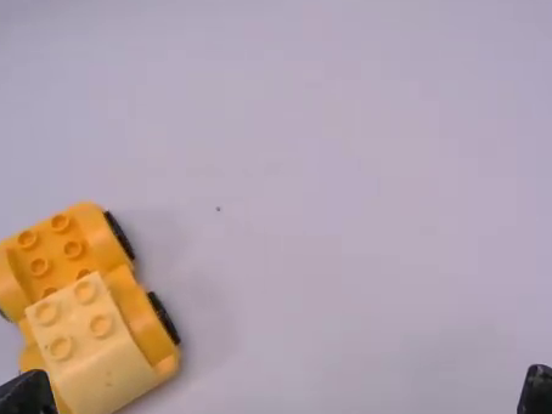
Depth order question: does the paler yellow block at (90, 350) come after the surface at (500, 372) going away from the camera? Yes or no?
no
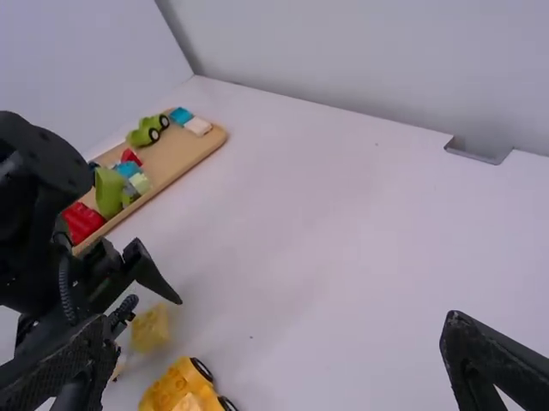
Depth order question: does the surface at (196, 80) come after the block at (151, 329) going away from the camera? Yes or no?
yes
